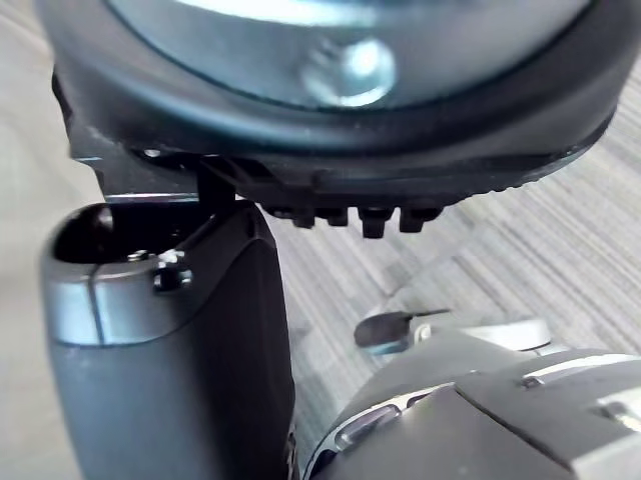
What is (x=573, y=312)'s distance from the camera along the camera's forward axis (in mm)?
447

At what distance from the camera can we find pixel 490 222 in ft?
1.62

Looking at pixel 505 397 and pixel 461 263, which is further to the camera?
pixel 461 263

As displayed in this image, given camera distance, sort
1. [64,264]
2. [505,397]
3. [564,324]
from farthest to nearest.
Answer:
1. [564,324]
2. [505,397]
3. [64,264]

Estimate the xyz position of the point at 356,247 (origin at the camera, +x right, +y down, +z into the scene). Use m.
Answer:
(0.051, 0.006, 0.530)

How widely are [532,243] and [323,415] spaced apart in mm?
431

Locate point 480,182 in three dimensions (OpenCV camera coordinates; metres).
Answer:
(0.034, -0.014, 0.067)

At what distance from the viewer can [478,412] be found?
0.229ft

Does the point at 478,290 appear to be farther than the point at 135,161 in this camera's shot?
Yes

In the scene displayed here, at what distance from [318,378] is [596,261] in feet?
1.53

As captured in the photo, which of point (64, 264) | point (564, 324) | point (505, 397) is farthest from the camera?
point (564, 324)

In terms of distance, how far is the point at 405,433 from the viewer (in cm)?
8.2

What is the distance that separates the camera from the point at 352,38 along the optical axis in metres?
0.04

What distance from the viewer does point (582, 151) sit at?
71 millimetres

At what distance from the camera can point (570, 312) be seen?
44.7 cm

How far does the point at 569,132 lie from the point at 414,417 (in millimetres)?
83

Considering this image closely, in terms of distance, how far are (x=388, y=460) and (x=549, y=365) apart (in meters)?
0.07

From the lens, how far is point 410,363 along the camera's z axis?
0.730ft

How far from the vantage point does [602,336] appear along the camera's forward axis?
43.4 centimetres

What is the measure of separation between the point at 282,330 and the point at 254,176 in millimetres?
38

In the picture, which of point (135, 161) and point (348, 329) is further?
point (348, 329)

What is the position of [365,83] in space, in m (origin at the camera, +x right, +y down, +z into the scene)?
(0.006, -0.025, 0.047)
